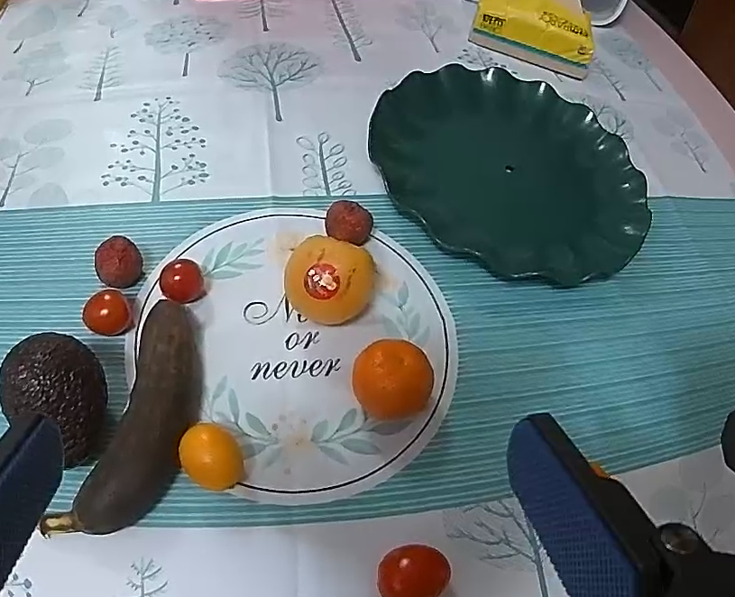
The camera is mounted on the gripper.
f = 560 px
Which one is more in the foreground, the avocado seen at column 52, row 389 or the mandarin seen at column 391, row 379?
the avocado
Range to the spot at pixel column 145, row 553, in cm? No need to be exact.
approx. 25 cm
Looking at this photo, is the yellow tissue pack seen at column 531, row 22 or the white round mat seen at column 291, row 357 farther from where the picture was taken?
the yellow tissue pack
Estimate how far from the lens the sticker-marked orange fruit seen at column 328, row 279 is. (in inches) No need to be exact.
approx. 12 in
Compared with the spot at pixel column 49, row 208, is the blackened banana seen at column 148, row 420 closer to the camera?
yes
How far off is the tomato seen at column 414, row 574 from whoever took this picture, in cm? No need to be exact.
approx. 24 cm
